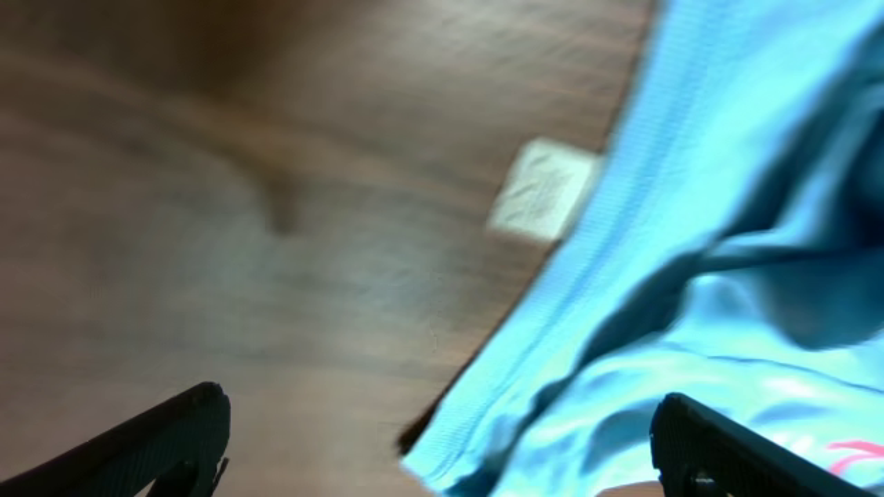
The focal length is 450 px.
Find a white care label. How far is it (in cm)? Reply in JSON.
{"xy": [557, 170], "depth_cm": 12.0}
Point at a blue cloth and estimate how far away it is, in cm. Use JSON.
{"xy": [705, 296], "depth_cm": 13.5}
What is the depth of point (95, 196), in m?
0.106
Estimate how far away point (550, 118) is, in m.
0.112
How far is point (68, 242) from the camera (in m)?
0.111
